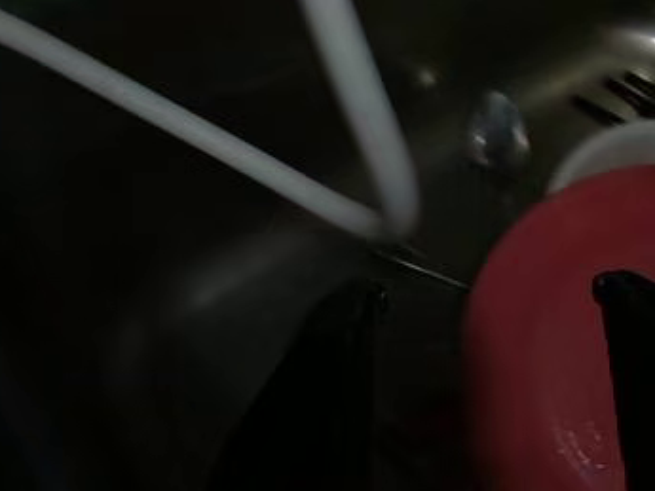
Q: Tell me the distance from the viewpoint to the surface at (555, 258). Use centimetres.
A: About 35.3cm from the camera.
Q: The surface at (597, 224) closer than the surface at (255, 321)? True or false?
A: True
Q: Range to the surface at (504, 262)? Use centimetres.
A: Estimated at 36.0cm.
Q: What distance is the surface at (500, 389) from the camera at? Use centimetres.
A: Maybe 32.9cm.
Q: Give me the depth of the surface at (31, 50). Use centimetres.
A: Roughly 27.4cm.
Q: distance camera the surface at (338, 69)
Use centimetres.
A: Somewhere near 20.2cm.
